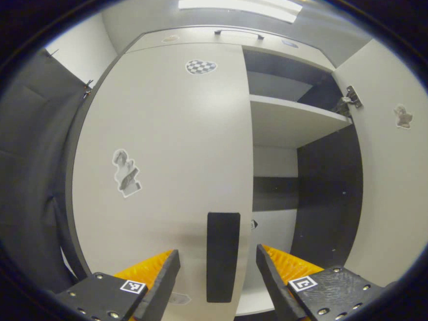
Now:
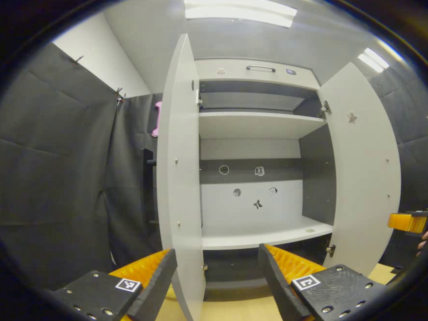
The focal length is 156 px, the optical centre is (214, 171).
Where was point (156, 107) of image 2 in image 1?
hidden
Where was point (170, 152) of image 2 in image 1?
moved
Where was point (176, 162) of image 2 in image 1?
moved
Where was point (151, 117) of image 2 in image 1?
hidden
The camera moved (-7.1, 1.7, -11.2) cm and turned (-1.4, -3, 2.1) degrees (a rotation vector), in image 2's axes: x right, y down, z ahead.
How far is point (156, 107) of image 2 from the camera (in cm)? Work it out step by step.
Same point in image 1: hidden, so can't triangulate
Depth ≈ 40.5 cm
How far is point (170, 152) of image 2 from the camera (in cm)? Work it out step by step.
Same point in image 1: it moved, so can't triangulate
Depth ≈ 8.2 cm
